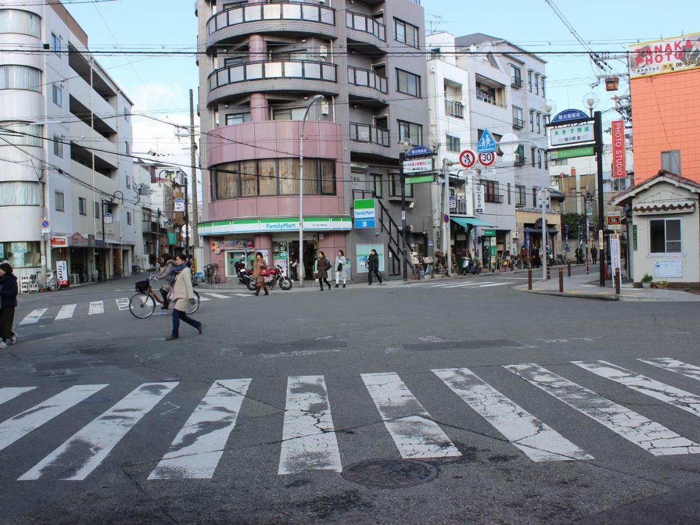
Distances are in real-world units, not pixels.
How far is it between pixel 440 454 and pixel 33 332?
1318cm

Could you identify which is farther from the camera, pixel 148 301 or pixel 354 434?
pixel 148 301

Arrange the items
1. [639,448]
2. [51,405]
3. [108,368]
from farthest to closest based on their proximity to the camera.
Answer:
[108,368], [51,405], [639,448]

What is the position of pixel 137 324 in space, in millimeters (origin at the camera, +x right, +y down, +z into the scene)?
(-5404, 1565, 15872)

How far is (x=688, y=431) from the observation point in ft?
18.4

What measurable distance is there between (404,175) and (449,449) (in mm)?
29549

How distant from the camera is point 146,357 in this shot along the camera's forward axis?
10651 mm

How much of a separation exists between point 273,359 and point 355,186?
26.5 meters

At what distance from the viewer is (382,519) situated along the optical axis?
3.93 meters

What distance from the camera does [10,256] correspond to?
114 feet

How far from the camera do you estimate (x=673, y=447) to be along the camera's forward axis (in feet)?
17.0

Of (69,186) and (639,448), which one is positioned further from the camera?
(69,186)

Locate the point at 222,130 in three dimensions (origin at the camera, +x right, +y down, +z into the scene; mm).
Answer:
(-6938, -7171, 34022)

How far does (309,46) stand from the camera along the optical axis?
34781 mm

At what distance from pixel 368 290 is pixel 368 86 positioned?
14.6 meters

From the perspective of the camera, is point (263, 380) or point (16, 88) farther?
point (16, 88)

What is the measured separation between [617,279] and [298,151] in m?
18.1

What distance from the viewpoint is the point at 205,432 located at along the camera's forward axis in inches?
235

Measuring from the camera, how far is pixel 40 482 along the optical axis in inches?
184

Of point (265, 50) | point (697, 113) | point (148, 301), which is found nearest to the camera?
point (148, 301)

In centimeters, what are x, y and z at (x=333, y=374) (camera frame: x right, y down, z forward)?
(-22, 156, 873)

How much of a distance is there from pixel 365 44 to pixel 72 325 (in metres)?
23.9

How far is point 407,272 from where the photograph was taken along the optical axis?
37369 mm
